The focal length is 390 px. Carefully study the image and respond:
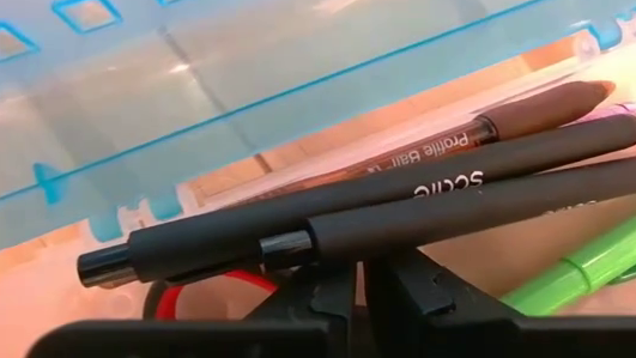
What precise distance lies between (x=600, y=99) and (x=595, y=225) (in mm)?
40

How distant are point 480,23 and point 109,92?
0.382ft

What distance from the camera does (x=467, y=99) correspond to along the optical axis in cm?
12.0

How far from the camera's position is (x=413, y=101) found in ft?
0.395

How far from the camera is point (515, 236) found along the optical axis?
11.7 centimetres

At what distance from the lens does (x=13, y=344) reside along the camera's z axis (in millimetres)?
117

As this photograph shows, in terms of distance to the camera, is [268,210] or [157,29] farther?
[157,29]

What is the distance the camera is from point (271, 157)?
0.119 meters

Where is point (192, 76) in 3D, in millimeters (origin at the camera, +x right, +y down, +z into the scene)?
(-38, -31, 119)

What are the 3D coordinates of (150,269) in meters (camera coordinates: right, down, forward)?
(-0.035, 0.019, 0.083)

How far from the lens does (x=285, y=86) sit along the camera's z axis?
119mm

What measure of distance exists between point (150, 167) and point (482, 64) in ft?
0.351

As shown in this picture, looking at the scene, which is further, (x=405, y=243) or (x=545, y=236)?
(x=545, y=236)

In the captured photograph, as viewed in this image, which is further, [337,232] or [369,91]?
[369,91]

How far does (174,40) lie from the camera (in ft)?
0.391

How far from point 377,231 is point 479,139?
4.0 centimetres

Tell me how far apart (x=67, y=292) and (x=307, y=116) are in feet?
0.289

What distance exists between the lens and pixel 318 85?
0.392 ft

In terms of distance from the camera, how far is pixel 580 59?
12.2 centimetres

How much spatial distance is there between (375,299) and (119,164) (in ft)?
0.276

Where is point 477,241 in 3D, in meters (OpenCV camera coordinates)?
(0.049, 0.019, 0.117)
